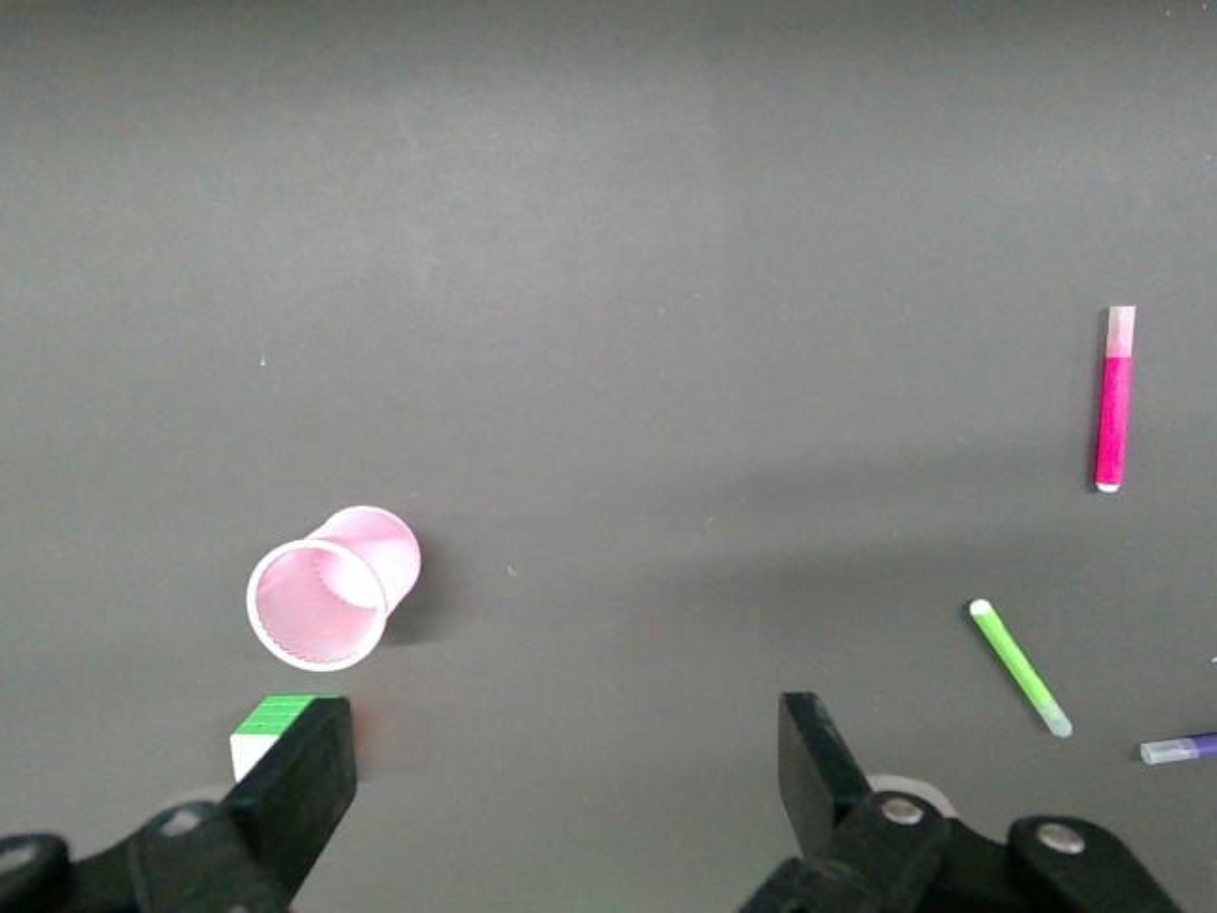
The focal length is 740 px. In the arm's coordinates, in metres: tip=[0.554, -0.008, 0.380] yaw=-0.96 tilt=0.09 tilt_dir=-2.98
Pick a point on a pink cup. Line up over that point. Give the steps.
Pink cup: pixel (333, 590)
Where the gripper would land: (622, 459)
Gap right in the image ≈ -0.220 m
Gap up in the image ≈ -0.096 m
Image right, in the arm's axes = (cos(yaw), sin(yaw)) = (cos(-0.96), sin(-0.96)) = (0.574, -0.819)
Image up, in the arm's axes = (-sin(yaw), cos(yaw)) = (0.819, 0.574)
Move = gap right * image right + gap up * image up = -0.220 * (0.574, -0.819) + (-0.096) * (0.819, 0.574) = (-0.205, 0.125) m
Goal = tip + move = (0.554, -0.008) + (-0.205, 0.125) = (0.349, 0.117) m
Distance to move = sqrt((-0.205)^2 + 0.125^2) = 0.240 m
Already lined up (within 0.02 m)? 0.240 >= 0.02, so no
